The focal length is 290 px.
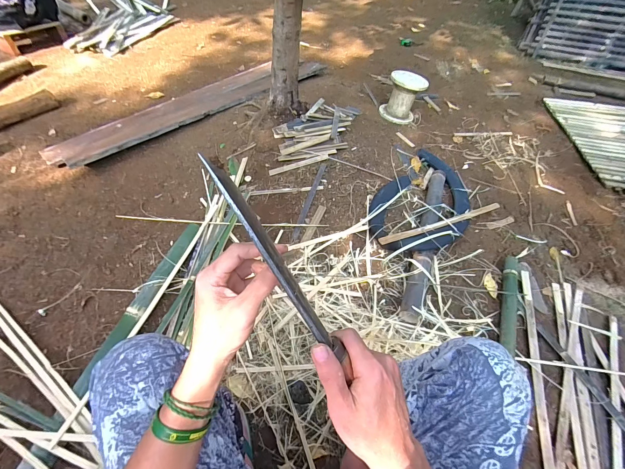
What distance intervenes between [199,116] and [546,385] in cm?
166.1

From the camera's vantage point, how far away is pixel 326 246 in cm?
103.2

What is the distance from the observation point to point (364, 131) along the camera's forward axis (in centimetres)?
145.5

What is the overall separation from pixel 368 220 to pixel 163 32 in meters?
2.276

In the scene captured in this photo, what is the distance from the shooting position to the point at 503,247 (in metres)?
1.136

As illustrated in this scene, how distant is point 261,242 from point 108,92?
1.922 meters

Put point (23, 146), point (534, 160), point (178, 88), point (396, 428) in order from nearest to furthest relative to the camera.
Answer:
point (396, 428) → point (23, 146) → point (534, 160) → point (178, 88)

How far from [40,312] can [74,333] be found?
0.453 feet

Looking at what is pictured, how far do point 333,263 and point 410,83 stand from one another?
1.132 metres

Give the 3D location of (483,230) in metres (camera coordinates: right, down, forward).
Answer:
(0.687, -0.014, 1.168)

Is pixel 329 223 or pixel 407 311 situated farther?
pixel 329 223

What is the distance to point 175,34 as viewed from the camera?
2206 millimetres

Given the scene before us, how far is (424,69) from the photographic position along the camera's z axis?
223.7cm

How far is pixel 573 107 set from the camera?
196.2 cm

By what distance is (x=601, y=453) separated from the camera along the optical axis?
0.722m

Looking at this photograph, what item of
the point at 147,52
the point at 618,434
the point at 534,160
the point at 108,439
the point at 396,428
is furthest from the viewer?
the point at 147,52

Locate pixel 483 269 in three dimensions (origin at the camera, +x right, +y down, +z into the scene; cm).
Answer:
(61.2, 12.6, 104.4)

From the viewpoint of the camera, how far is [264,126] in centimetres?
129.0

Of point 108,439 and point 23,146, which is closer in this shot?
point 108,439

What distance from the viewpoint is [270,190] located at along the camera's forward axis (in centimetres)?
115.4

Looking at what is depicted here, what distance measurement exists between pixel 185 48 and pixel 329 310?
2.204m

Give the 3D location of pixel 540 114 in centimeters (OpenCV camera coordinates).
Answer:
(145.9, -76.7, 186.5)

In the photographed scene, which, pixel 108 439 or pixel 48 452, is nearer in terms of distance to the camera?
pixel 108 439
